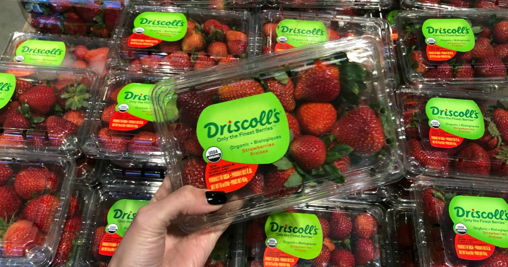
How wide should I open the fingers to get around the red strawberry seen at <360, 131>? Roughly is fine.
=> 0.04 m
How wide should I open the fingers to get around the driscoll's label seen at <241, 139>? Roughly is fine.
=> 0.06 m
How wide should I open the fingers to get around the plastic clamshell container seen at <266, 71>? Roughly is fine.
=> 0.12 m
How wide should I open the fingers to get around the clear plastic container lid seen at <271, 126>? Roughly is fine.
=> 0.12 m
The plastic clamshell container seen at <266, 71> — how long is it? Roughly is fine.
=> 0.18 m
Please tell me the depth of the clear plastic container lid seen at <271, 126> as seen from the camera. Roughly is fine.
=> 0.26 m
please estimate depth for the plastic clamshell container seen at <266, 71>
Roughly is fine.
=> 0.29 m
